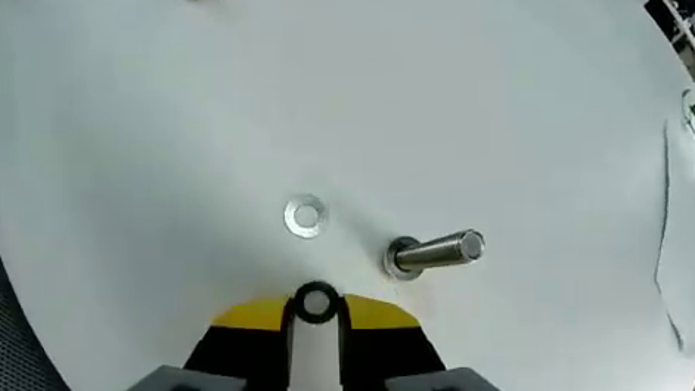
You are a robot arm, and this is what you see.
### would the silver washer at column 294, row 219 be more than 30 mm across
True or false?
False

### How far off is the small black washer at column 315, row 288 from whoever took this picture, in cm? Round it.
12 cm

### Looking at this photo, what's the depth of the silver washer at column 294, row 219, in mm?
135 mm

